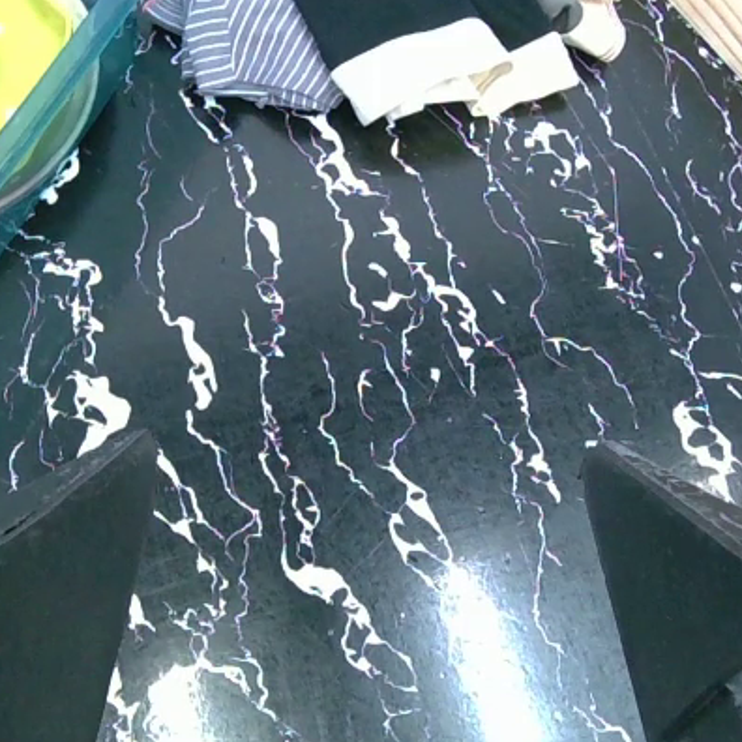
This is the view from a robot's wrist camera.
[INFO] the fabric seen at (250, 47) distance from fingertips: 0.336 metres
